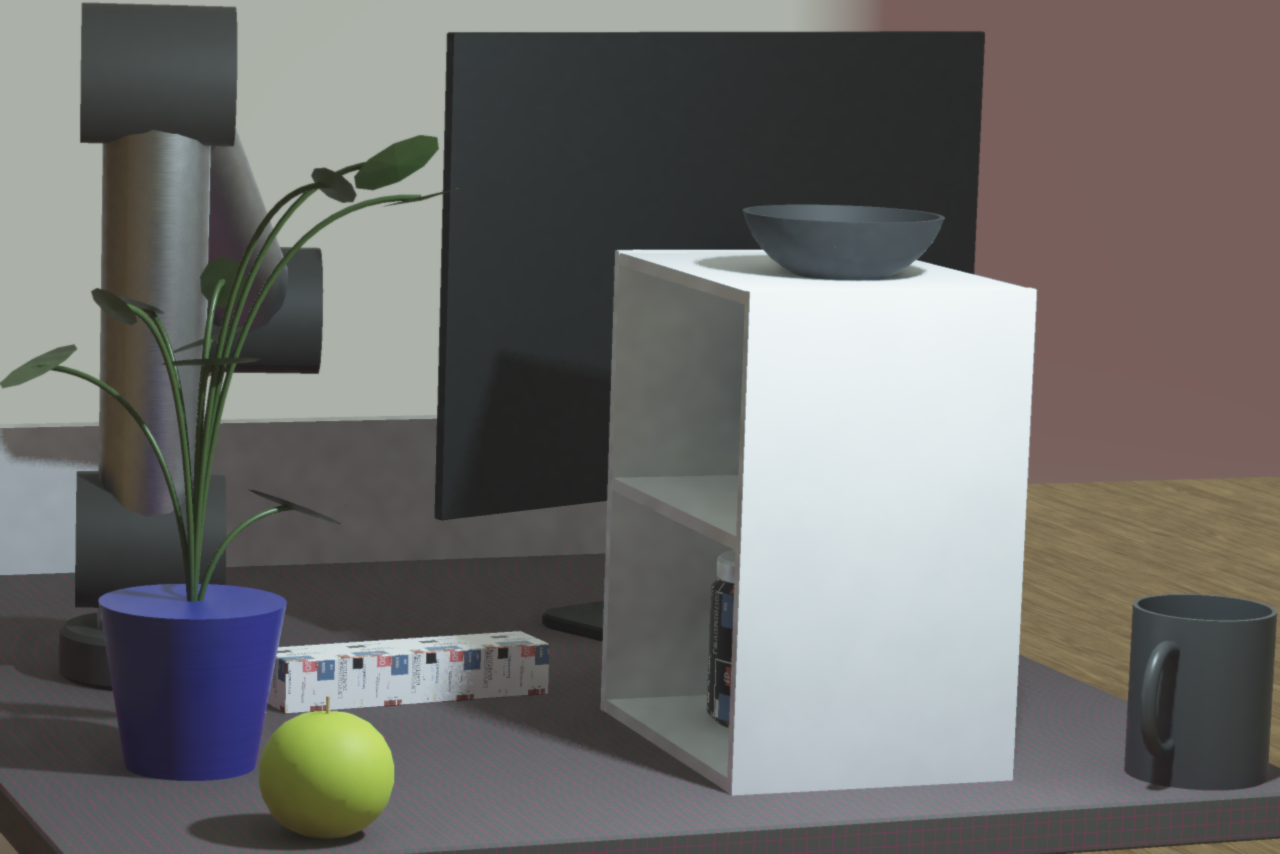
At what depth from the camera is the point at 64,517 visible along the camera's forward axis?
293.5 cm

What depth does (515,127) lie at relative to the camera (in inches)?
102.74

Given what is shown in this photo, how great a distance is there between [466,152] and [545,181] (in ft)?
0.253

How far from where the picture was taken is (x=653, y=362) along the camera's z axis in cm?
248.3

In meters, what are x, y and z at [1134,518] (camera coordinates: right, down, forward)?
(0.956, 0.177, 7.252)

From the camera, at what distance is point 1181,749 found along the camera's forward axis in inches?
92.16

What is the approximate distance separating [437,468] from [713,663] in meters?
0.285

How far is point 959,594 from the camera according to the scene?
7.612ft

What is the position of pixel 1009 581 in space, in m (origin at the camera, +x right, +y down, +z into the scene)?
(0.230, 0.096, 2.330)

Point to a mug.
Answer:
(1200,691)

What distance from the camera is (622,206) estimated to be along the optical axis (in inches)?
105.88

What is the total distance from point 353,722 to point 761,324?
0.347 metres

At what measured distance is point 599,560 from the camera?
120.99 inches

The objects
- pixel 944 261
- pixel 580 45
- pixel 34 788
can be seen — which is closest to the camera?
pixel 34 788

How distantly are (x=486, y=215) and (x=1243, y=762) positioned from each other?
0.653 metres

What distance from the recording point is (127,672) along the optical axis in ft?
7.451

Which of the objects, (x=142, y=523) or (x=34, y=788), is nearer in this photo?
(x=34, y=788)

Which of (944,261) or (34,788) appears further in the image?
(944,261)
